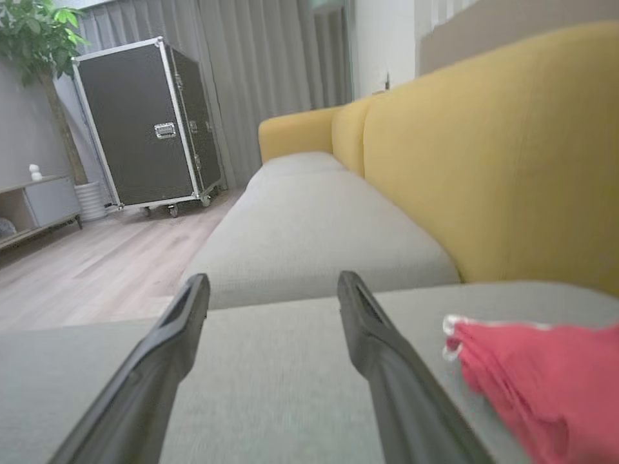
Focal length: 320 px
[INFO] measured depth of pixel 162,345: 70 mm
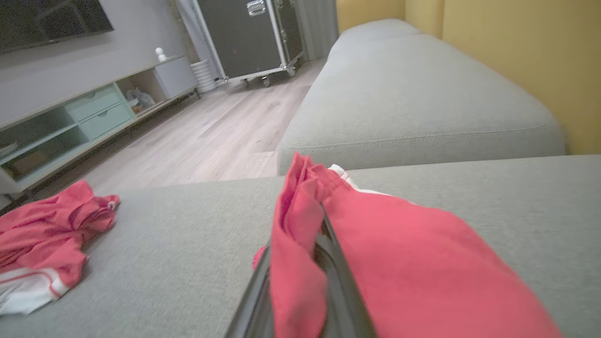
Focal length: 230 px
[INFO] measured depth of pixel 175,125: 2109 mm
